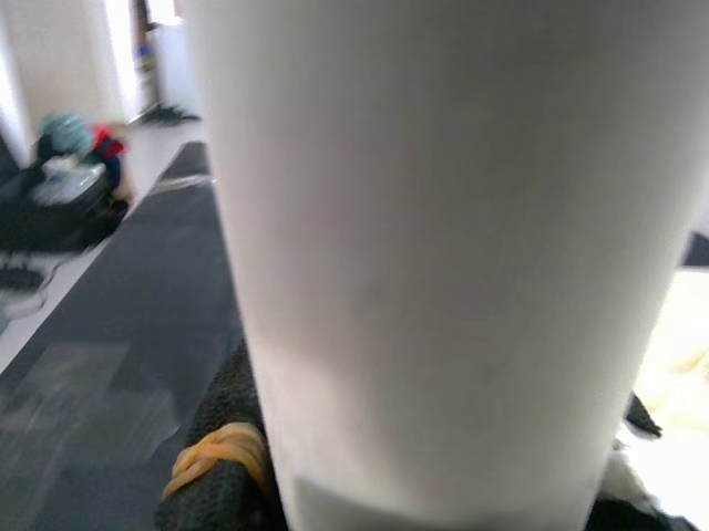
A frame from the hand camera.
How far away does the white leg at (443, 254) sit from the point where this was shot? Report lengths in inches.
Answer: about 2.0 inches
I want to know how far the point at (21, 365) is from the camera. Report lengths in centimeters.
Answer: about 31.6 centimeters
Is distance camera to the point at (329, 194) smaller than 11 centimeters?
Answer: yes
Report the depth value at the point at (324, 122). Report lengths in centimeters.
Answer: about 5.0 centimeters
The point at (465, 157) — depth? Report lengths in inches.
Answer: about 1.9 inches
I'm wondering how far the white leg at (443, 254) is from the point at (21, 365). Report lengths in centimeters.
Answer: about 36.8 centimeters
